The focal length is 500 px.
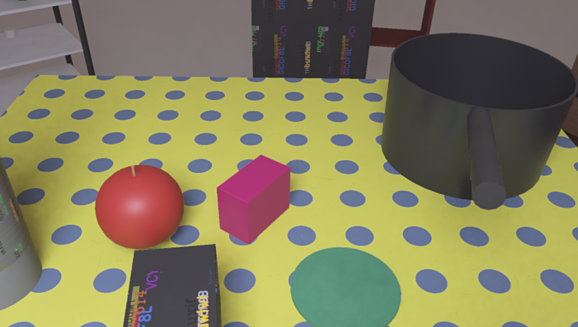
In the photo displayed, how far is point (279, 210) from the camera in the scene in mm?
513

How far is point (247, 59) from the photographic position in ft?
9.19

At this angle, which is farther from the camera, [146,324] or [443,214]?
[443,214]

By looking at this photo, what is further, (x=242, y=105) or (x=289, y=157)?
(x=242, y=105)

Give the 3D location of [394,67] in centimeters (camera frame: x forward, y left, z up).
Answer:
(55.3, -11.7, 10.7)

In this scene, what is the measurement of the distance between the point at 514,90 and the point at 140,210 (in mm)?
487

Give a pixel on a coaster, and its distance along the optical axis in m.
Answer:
[345,289], 0.440 m

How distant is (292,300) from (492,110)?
0.856ft

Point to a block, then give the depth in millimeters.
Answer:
(253, 198), 461 millimeters

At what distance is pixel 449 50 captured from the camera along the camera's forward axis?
2.133 ft

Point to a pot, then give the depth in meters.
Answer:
[441, 123], 0.510 meters

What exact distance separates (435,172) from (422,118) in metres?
0.06

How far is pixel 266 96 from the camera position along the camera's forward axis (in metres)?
0.73

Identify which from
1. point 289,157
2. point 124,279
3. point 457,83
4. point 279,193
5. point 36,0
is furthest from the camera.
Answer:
point 36,0

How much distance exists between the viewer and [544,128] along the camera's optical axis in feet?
1.65

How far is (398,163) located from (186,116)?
292 millimetres

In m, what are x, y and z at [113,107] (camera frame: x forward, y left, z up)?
(0.696, 0.245, 0.078)

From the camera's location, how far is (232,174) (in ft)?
1.90

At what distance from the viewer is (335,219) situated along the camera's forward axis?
0.52 m

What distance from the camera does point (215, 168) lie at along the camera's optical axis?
23.06 inches
